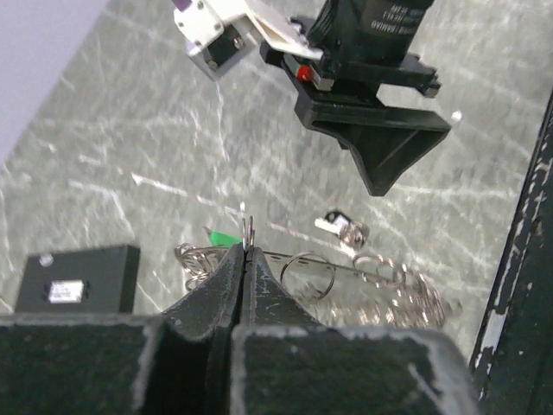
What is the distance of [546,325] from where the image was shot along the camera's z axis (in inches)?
11.64

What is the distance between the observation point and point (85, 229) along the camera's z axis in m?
0.49

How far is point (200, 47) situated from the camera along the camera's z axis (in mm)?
205

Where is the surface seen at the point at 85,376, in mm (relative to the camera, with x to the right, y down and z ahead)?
(-16, 14, 30)

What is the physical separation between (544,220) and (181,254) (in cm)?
35.0

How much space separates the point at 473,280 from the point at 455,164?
0.11m

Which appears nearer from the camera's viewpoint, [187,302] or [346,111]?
[187,302]

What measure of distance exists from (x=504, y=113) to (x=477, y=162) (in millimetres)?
59

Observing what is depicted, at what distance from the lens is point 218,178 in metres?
0.45

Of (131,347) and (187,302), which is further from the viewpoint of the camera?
(187,302)

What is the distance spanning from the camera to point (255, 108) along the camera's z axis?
472 mm

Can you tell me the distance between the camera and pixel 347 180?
39.6 cm

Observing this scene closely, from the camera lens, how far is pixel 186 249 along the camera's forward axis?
0.42 meters

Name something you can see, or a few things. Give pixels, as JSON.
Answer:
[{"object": "thin metal keyring", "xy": [245, 232]}]

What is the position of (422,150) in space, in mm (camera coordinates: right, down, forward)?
(101, -39, 262)

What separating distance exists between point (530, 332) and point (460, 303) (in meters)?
0.05

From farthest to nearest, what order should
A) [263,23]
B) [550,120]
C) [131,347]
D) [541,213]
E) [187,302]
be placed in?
[550,120]
[541,213]
[263,23]
[187,302]
[131,347]

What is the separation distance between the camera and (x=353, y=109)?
218 millimetres
